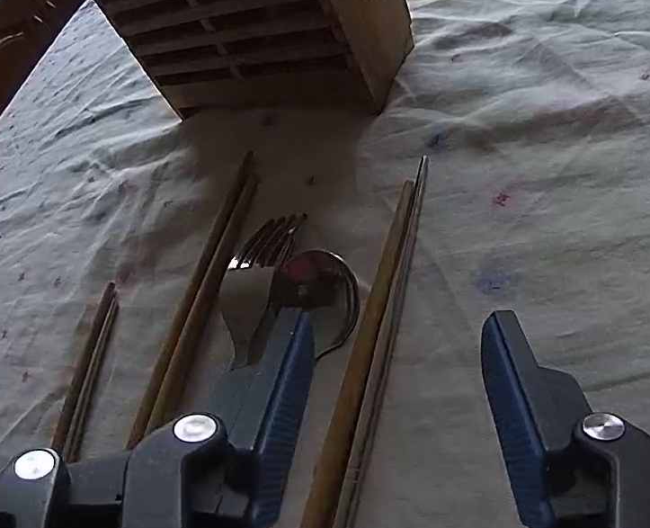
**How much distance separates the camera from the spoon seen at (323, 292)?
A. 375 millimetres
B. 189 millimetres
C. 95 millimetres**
B.

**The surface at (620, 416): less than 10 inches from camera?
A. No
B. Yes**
B.

